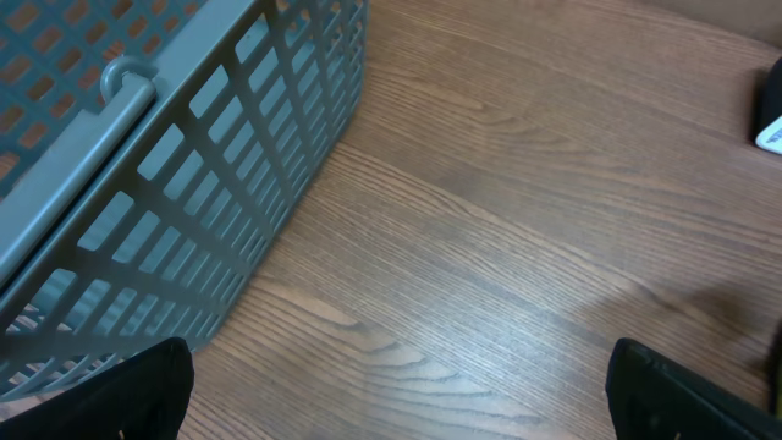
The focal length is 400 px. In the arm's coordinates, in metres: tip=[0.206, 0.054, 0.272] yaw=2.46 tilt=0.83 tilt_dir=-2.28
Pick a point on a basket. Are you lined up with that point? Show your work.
Basket: at (139, 199)
Going straight down, the gripper lands at: (381, 372)
Gap right in the picture ≈ -0.108 m
Gap up in the picture ≈ 0.067 m
Picture right, in the arm's axes = (cos(yaw), sin(yaw)) = (cos(2.46), sin(2.46)) = (-0.777, 0.630)
Picture up, in the arm's axes = (-sin(yaw), cos(yaw)) = (-0.630, -0.777)
Move = gap right × picture right + gap up × picture up = -0.108 × (-0.777, 0.630) + 0.067 × (-0.630, -0.777) = (0.042, -0.120) m
Target = tip + move = (0.206, 0.054) + (0.042, -0.120) = (0.248, -0.066) m
Distance to move = √(0.042² + (-0.120)²) = 0.127 m
Lined up (within 0.02 m)? 0.127 ≥ 0.02, so no
